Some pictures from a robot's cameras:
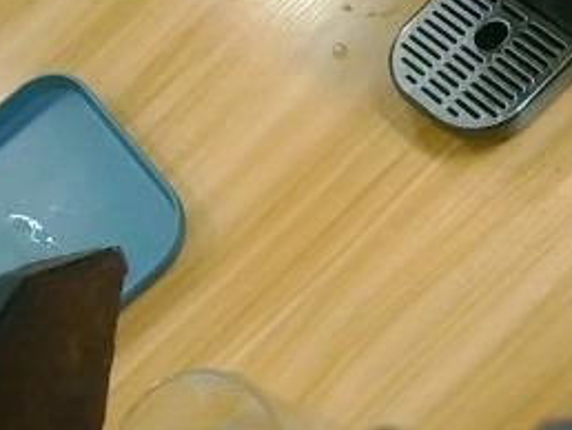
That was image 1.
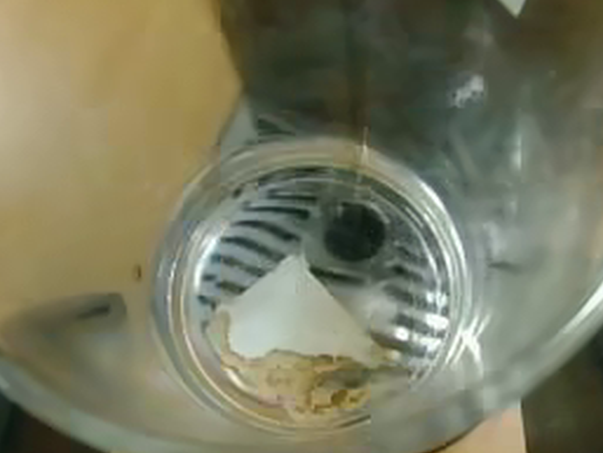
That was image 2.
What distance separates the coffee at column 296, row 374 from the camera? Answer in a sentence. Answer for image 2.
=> The coffee at column 296, row 374 lies at roughly 135 mm from the camera.
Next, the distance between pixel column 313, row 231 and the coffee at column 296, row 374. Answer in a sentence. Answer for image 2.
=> Measured point to point, pixel column 313, row 231 and the coffee at column 296, row 374 are 29 mm apart.
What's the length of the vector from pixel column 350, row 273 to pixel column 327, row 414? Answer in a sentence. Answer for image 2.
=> The straight-line distance between pixel column 350, row 273 and pixel column 327, row 414 is 29 mm.
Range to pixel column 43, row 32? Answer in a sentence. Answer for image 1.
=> Pixel column 43, row 32 has a depth from the camera of 491 mm.
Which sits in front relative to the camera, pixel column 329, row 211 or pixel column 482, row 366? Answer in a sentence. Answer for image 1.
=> Of pixel column 329, row 211 and pixel column 482, row 366, the shallower in depth is pixel column 482, row 366.
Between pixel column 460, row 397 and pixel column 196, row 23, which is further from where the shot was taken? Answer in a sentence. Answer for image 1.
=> Out of pixel column 196, row 23 and pixel column 460, row 397, the one further from the camera is pixel column 196, row 23.
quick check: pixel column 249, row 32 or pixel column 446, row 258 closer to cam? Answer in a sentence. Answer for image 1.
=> When pixel column 249, row 32 and pixel column 446, row 258 are compared by distance to the camera, the closer is pixel column 446, row 258.
